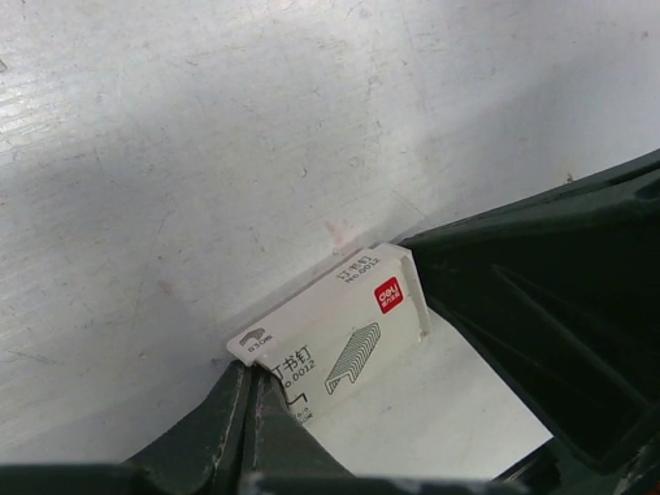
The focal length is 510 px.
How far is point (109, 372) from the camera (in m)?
0.136
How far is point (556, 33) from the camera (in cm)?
17.0
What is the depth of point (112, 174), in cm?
12.5
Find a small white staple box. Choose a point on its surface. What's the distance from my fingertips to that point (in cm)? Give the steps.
Where the fingertips would meet: at (251, 376), depth ≈ 14.9 cm
Small white staple box: at (339, 347), depth ≈ 14.2 cm
Forward = object depth - fingertip depth = 14.2 - 14.9 = -0.7 cm
Right of the fingertips ≈ 2.5 cm
Down from the fingertips ≈ -0.9 cm
Distance = √(forward² + right² + down²) = √((-0.7)² + 2.5² + (-0.9)²) = 2.7 cm
